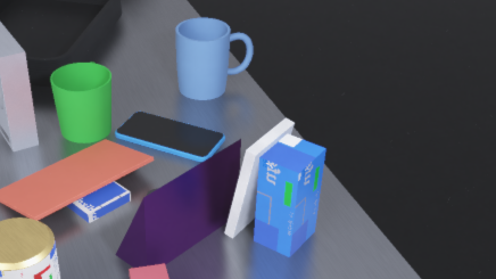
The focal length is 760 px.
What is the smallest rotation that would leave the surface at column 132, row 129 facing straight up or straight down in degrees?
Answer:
0 degrees
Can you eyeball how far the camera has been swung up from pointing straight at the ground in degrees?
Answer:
57 degrees
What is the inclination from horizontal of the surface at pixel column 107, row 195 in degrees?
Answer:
0 degrees
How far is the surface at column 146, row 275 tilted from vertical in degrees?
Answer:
90 degrees
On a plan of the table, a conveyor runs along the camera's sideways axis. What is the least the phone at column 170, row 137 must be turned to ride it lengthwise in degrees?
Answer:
23 degrees
